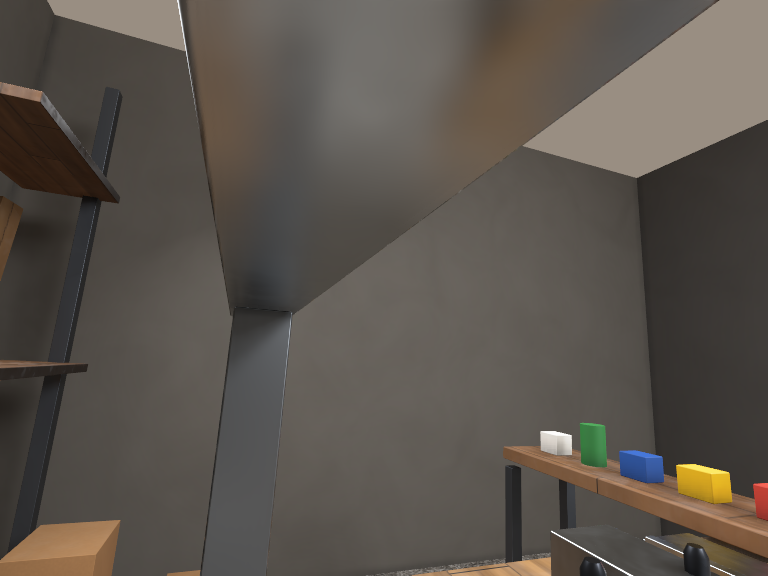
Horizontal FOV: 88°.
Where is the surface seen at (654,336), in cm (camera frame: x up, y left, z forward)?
(-35.0, -195.1, 287.7)

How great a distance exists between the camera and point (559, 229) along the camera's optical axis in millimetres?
2798

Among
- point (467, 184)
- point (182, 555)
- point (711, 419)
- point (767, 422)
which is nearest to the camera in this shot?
point (467, 184)

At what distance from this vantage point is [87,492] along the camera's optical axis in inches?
65.78

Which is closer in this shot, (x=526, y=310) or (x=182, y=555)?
(x=182, y=555)

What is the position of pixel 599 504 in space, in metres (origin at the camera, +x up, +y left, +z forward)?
(-1.380, -1.374, 2.544)

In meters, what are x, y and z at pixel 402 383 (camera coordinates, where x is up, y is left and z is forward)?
(-0.532, -0.103, 2.221)

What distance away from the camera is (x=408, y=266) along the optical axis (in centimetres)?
235.0

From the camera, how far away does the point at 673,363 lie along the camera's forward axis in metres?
2.730

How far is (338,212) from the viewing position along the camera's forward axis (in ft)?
0.377

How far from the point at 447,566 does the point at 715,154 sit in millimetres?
3046

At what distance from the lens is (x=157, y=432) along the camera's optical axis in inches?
70.45

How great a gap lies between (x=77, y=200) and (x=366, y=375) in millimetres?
1608

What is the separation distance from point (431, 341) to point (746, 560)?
1850 millimetres

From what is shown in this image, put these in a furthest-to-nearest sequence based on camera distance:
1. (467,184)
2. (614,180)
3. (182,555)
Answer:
(614,180) > (182,555) > (467,184)

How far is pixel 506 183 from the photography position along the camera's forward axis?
270.2 cm

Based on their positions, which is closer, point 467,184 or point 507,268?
point 467,184

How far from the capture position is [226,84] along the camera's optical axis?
6.3cm

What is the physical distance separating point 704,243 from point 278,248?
3.295m

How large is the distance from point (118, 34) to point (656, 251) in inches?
142.10

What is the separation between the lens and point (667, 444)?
270.5cm

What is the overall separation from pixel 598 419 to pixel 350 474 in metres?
1.708

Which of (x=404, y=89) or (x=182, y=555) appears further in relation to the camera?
(x=182, y=555)
